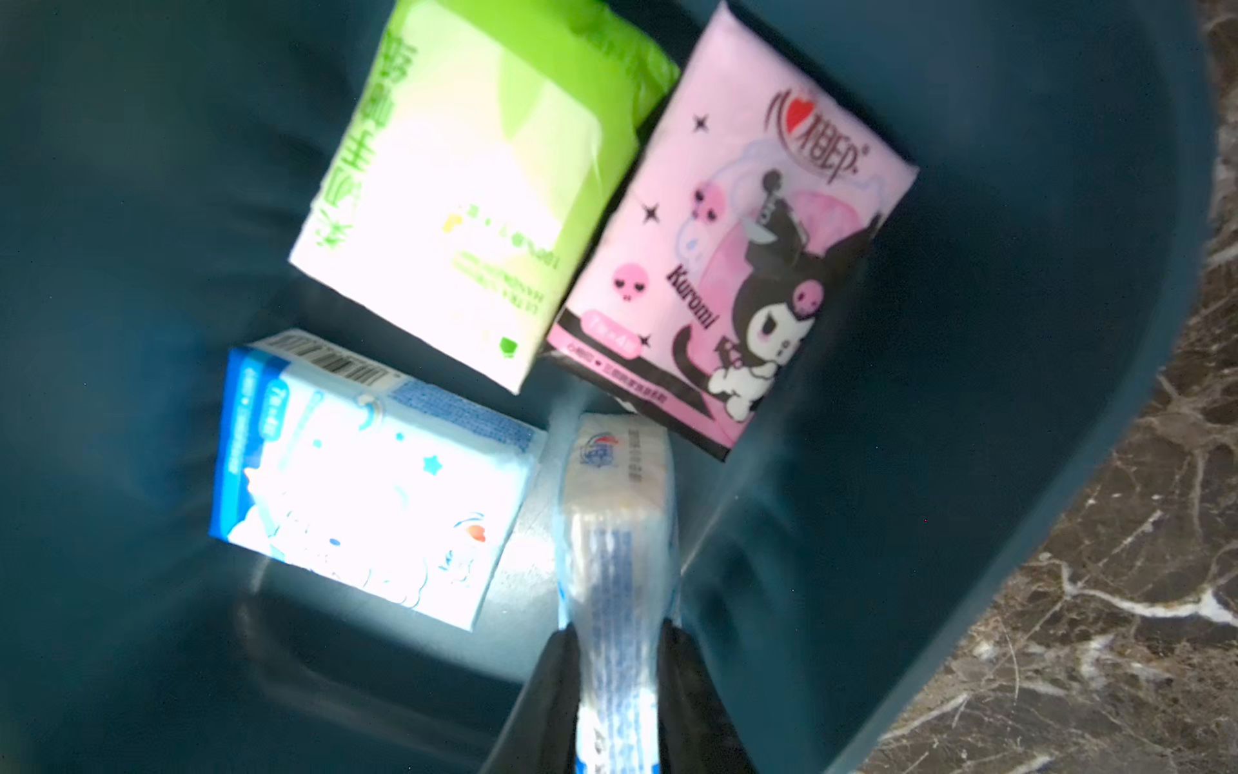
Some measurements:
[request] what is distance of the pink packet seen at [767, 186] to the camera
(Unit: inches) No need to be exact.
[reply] I'd estimate 3 inches.
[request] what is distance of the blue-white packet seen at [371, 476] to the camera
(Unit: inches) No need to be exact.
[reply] I'd estimate 4 inches.
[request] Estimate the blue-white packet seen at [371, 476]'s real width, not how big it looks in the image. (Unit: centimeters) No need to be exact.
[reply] Something like 7 centimeters.
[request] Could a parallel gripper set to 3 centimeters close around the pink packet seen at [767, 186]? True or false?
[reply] False
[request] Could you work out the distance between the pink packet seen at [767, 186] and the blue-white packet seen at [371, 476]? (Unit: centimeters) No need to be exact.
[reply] It's about 11 centimeters.
